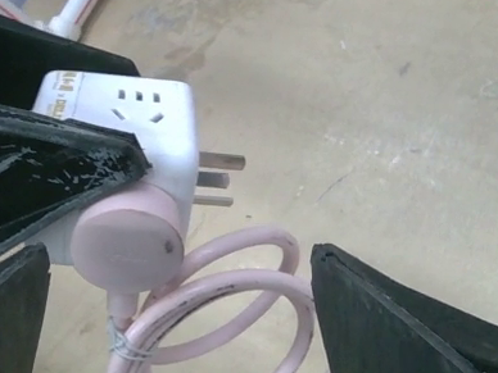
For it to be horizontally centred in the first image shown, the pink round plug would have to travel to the right.
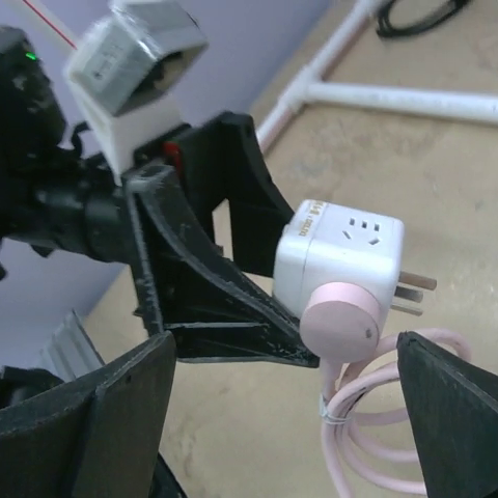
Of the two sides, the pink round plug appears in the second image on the right.
